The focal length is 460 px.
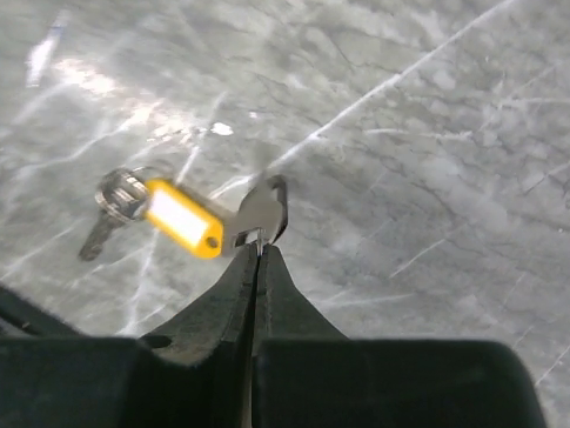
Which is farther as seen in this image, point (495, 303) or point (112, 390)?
point (495, 303)

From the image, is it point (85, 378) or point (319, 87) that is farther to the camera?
point (319, 87)

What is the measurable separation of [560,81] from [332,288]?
5.35 inches

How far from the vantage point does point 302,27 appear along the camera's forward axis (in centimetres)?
19.3

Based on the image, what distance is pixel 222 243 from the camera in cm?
21.9

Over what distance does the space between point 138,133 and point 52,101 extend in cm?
4.2

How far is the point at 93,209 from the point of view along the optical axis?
0.223 meters

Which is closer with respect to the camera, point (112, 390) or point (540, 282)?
point (112, 390)

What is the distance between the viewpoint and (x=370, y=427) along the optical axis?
3.1cm

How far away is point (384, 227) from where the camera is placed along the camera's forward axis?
218 mm

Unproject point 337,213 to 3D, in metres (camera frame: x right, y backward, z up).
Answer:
(0.025, -0.217, 0.000)

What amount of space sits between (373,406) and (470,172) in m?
0.195

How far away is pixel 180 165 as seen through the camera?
0.214 meters

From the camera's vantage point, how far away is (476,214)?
214mm

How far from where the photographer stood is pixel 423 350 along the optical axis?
0.034m

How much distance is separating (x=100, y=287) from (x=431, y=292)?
0.545 feet

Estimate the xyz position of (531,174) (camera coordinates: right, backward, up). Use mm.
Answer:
(110, -207, 18)

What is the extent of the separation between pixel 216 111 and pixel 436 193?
10.6 centimetres

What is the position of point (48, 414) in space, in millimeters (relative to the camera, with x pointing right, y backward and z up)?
(-16, -31, -13)

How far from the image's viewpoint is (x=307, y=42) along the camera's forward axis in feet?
0.638

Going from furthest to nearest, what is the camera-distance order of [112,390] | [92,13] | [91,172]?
[91,172], [92,13], [112,390]

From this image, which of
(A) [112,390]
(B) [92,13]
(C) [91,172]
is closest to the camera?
(A) [112,390]

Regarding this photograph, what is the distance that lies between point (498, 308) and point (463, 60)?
12.0cm
